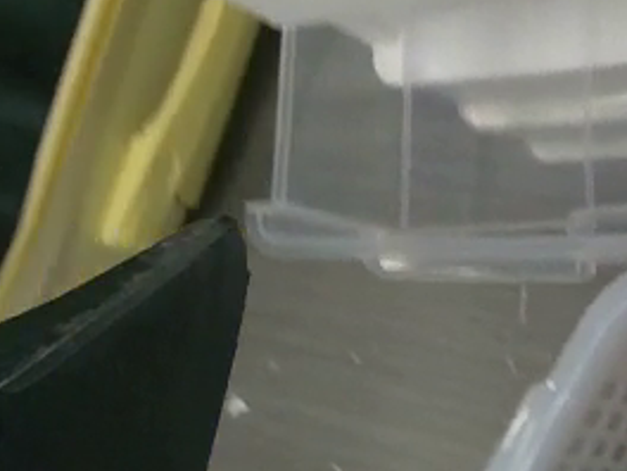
**Question:** Any idea how far point column 41, row 467 is from point column 309, row 3, in inches? Roughly is fine.
**Answer:** 7

**Question:** What distance is point column 511, row 331 from the camera at, in inches? Roughly is fine.
**Answer:** 17

**Question:** Let me check the distance from point column 594, row 438 to point column 241, row 74. (Unit: inches) Roughly is fine.
**Answer:** 10

**Question:** Find the real distance, not the image one, between point column 328, row 396 and point column 573, row 48. (Unit: inches) Roughly is fine.
**Answer:** 10

